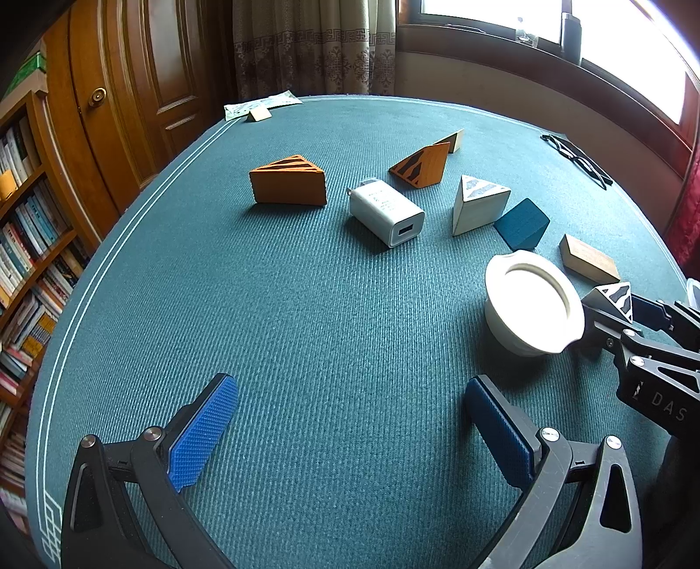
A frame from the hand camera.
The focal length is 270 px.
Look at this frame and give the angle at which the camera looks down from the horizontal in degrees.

51 degrees

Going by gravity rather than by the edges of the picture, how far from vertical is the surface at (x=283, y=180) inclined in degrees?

2 degrees

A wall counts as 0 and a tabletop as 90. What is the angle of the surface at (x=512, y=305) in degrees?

79 degrees

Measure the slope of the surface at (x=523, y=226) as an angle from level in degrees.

44 degrees

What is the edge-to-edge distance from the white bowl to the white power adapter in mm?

50 mm

